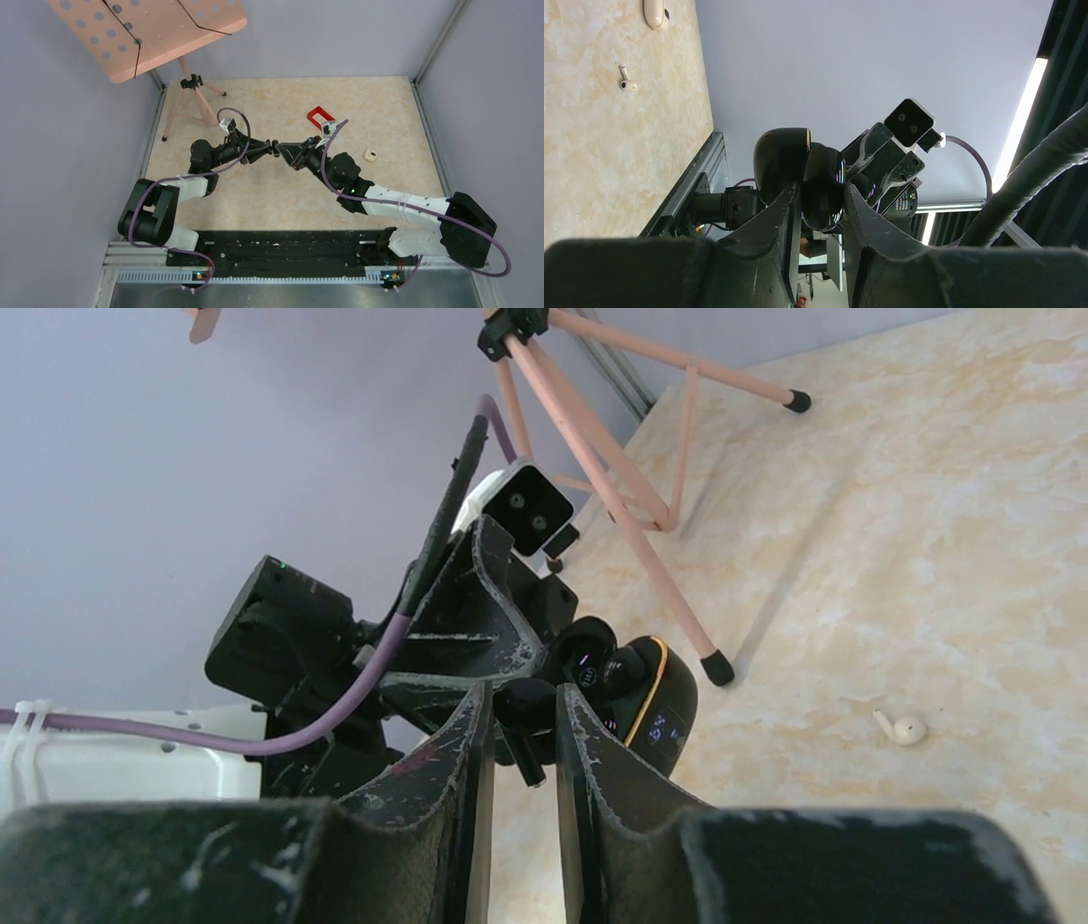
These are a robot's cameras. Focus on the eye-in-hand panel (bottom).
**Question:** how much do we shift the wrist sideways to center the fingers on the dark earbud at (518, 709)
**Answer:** 0.1 inches to the left

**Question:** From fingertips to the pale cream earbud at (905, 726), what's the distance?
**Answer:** about 11.1 inches

